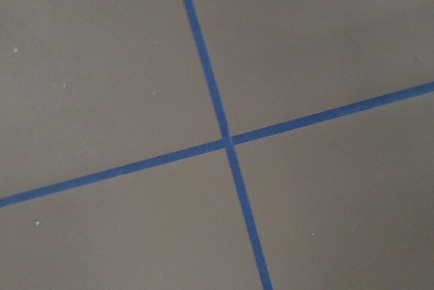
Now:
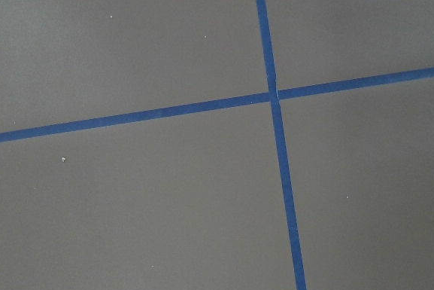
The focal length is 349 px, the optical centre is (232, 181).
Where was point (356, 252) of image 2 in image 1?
[326, 288]
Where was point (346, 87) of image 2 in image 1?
[298, 125]
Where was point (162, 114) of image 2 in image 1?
[124, 171]
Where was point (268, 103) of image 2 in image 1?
[223, 150]
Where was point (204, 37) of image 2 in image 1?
[155, 92]
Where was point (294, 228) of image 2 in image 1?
[262, 270]
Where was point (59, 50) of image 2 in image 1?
[23, 120]
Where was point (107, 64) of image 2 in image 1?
[68, 129]
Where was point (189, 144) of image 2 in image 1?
[153, 197]
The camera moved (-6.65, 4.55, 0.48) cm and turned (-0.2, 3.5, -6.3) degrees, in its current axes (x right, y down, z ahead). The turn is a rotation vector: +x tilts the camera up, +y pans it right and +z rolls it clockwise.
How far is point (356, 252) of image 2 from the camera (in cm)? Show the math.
Match in image 1: (326, 288)
Lens distortion: small
With the camera's turn undone = (326, 288) rotated by (0.2, -3.5, 6.3) degrees = (291, 294)
Shift in x = 291 - 356 = -65 px
Pixels from centre = 291 - 232 = 59 px
Depth = (focal length * move right - pixels from centre * move ahead) / shift = (349 * (-6.65) - 59 * 0.48) / (-65) = (-2320.85 - 28.32) / (-65) = -2349.17 / (-65) = 36.1 cm
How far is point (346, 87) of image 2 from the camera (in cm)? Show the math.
Match in image 1: (298, 125)
Lens distortion: small
With the camera's turn undone = (298, 125) rotated by (0.2, -3.5, 6.3) degrees = (282, 131)
Shift in x = 282 - 346 = -64 px
Pixels from centre = 282 - 232 = 50 px
Depth = (focal length * move right - pixels from centre * move ahead) / shift = (349 * (-6.65) - 50 * 0.48) / (-64) = (-2320.85 - 24) / (-64) = -2344.85 / (-64) = 36.6 cm
